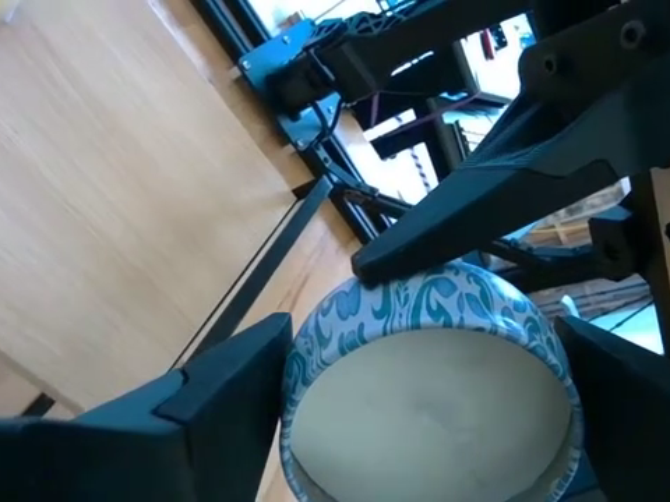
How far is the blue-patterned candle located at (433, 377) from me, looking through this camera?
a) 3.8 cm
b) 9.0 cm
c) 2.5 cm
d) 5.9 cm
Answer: b)
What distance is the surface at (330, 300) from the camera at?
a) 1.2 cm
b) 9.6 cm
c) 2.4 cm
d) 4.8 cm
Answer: b)
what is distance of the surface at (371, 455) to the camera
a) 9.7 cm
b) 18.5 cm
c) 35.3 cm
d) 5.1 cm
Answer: a)
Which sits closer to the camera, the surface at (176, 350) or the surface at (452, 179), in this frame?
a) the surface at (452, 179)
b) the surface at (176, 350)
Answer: a)
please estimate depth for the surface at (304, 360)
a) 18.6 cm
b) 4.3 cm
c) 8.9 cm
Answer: c)
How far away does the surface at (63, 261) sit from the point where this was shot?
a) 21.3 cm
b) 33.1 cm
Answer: a)
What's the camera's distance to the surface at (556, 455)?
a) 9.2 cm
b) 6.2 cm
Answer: a)
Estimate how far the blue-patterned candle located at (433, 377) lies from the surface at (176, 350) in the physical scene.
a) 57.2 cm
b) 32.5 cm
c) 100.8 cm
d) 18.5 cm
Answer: d)
